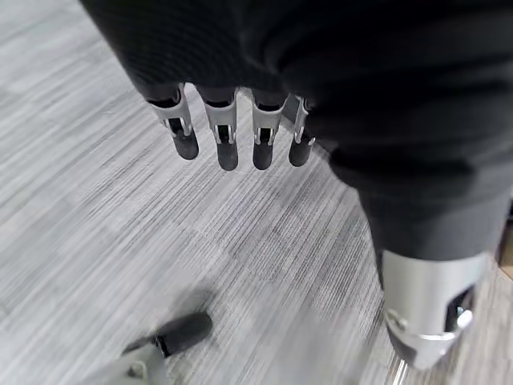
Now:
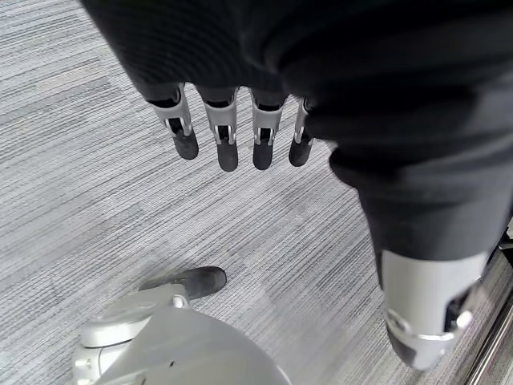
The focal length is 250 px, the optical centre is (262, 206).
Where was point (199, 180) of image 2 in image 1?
[125, 160]
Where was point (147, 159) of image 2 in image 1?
[63, 153]
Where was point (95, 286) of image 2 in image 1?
[41, 287]
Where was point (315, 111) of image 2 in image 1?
on the gripper
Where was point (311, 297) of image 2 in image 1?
[270, 243]
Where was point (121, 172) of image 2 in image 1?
[39, 172]
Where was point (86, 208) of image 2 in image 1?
[11, 215]
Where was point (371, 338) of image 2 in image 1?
[339, 265]
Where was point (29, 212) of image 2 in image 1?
out of view
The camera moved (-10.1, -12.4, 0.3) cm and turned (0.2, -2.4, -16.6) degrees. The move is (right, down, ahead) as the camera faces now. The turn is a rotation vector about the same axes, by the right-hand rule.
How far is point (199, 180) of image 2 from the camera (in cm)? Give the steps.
Same point in image 1: (125, 160)
Lens distortion: small
With the camera's turn undone = (125, 160) rotated by (-0.2, 2.4, 16.6) degrees = (156, 127)
Disparity in y = 127 - 180 = -53 px
Pixels from centre = 127 - 206 = -79 px
Depth = (focal length * move down - pixels from centre * move ahead) / disparity = (250 * (-12.4) - (-79) * 0.3) / (-53) = (-3100 - (-23.7)) / (-53) = -3076.3 / (-53) = 58.0 cm
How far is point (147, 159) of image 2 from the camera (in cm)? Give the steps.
Same point in image 1: (63, 153)
Lens distortion: small
With the camera's turn undone = (63, 153) rotated by (-0.2, 2.4, 16.6) degrees = (102, 104)
Disparity in y = 104 - 159 = -55 px
Pixels from centre = 104 - 206 = -102 px
Depth = (focal length * move down - pixels from centre * move ahead) / disparity = (250 * (-12.4) - (-102) * 0.3) / (-55) = (-3100 - (-30.6)) / (-55) = -3069.4 / (-55) = 55.8 cm
